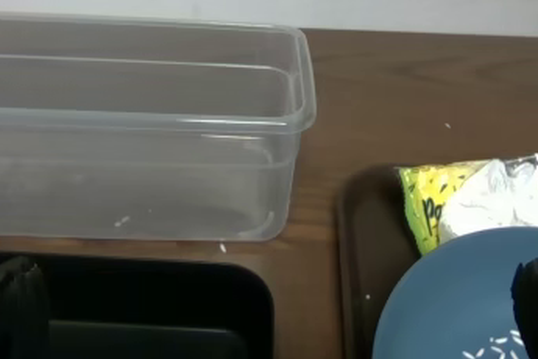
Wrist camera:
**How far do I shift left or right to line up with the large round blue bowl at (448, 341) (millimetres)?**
85 millimeters right

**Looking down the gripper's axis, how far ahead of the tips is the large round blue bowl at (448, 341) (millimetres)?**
Approx. 105 millimeters

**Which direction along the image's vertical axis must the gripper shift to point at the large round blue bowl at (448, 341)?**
Down

